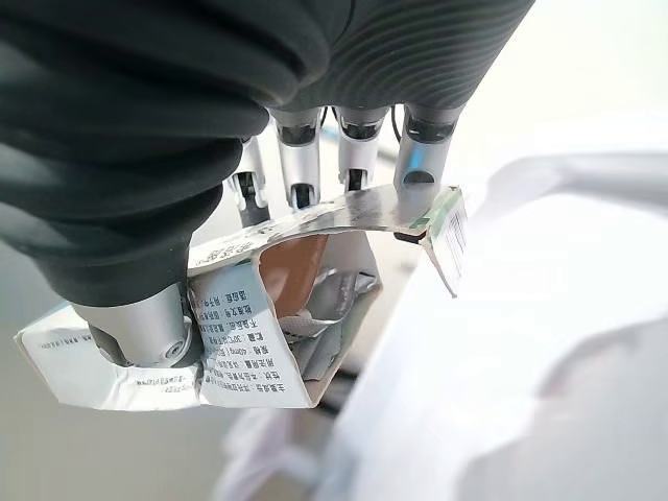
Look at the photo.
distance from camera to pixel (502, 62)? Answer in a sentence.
Pixel (502, 62) has a depth from the camera of 0.442 meters.

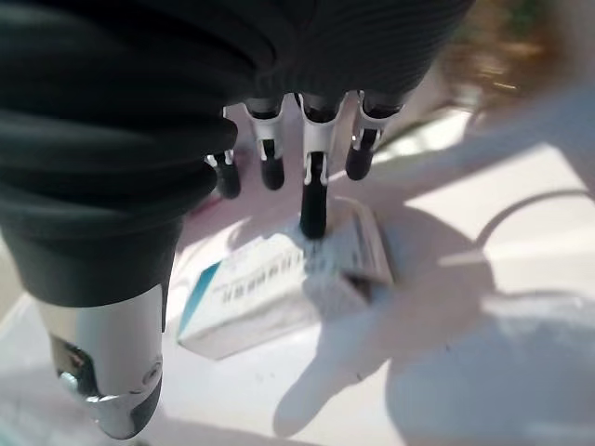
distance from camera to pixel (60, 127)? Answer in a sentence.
Pixel (60, 127) has a depth from the camera of 0.032 meters.

